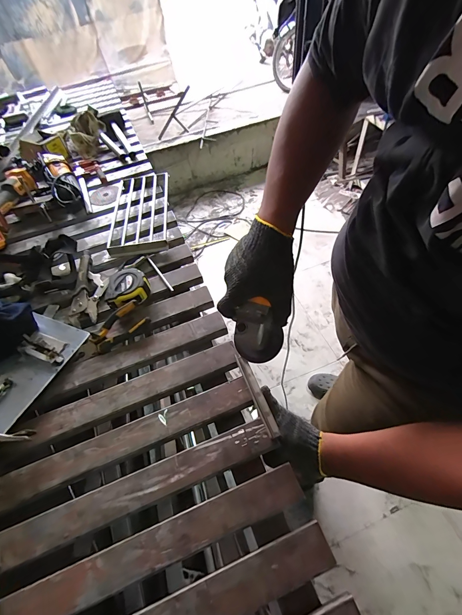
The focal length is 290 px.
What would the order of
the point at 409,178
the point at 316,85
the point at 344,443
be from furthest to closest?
the point at 344,443
the point at 316,85
the point at 409,178

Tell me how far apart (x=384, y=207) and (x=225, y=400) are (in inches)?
14.42

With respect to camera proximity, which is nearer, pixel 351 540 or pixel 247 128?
pixel 351 540

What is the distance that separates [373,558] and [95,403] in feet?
3.65

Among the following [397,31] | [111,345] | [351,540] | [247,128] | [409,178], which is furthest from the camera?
[247,128]

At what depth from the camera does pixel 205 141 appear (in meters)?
1.98

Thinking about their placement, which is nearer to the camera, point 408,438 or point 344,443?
point 408,438

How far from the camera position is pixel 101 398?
0.51m

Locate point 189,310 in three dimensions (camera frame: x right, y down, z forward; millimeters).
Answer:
(-89, 6, 614)

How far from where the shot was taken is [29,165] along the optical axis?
0.92 metres

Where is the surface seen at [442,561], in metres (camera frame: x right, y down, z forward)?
(0.715, 0.858, 0.968)

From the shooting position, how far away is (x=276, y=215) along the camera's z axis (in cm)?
40.9

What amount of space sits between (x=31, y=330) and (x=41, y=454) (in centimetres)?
24.1

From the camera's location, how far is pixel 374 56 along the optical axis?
0.782 ft

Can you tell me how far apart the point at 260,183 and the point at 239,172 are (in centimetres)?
25.7

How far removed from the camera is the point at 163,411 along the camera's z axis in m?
0.48

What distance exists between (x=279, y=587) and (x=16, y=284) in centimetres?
72.9

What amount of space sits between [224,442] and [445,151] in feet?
1.46

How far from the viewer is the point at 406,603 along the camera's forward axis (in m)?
0.91

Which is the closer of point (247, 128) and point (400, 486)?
point (400, 486)

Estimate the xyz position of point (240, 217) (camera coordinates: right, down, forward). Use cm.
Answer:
(6.6, -66.4, 210.8)

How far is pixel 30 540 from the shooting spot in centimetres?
39.5

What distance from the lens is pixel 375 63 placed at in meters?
0.24
